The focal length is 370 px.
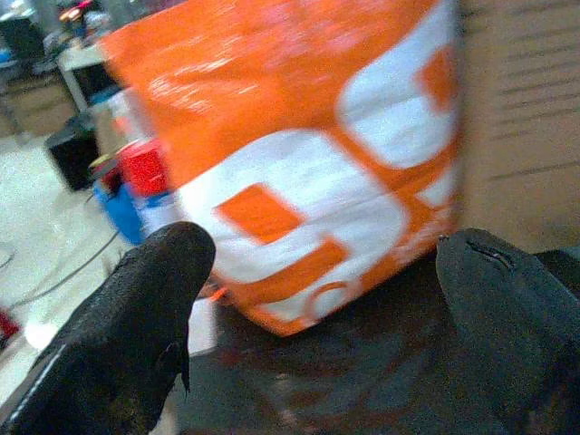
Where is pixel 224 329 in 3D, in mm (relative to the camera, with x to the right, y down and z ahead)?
(-79, 126, 419)

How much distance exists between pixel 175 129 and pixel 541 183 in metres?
0.369

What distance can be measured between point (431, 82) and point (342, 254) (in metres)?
0.175

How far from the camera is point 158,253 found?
3.03 inches

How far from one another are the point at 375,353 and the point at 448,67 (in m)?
0.280

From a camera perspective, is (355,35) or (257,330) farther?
(257,330)

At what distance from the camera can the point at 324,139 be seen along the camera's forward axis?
0.302 metres

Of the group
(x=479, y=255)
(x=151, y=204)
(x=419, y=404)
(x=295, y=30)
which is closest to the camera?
(x=479, y=255)

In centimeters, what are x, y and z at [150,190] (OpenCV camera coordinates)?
(-15.5, -3.1, 40.0)

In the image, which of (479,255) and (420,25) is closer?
(479,255)

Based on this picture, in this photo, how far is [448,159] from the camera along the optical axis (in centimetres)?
37.5

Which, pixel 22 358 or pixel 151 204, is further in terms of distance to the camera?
pixel 22 358

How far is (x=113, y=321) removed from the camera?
0.197 feet

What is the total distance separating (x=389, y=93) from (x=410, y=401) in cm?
26.8

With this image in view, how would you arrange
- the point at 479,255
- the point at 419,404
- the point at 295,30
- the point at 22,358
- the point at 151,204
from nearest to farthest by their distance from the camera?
the point at 479,255 → the point at 295,30 → the point at 419,404 → the point at 151,204 → the point at 22,358

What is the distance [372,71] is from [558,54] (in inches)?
6.64

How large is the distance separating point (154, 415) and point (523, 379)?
69mm

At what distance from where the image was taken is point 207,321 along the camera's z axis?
0.430 meters

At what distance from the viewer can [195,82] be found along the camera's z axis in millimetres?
274

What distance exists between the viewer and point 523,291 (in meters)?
0.070

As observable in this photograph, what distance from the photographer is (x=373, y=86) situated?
29.2 cm

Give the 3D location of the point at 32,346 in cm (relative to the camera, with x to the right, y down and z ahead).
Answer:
(-82.2, 40.1, 114.6)

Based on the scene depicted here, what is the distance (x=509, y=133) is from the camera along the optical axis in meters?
0.347
